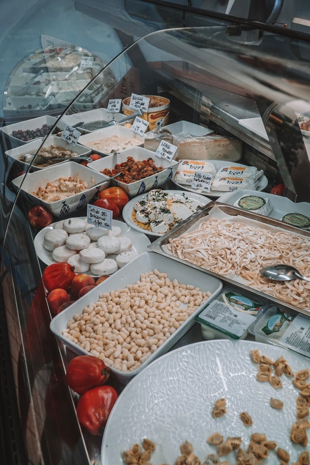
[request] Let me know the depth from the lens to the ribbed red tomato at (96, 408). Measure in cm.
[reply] ~95.3 centimeters
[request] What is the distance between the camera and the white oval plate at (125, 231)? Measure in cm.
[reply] ~141.0 centimeters
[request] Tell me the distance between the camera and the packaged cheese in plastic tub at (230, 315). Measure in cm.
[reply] ~109.7 centimeters
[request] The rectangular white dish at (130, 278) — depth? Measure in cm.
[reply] ~122.8 centimeters
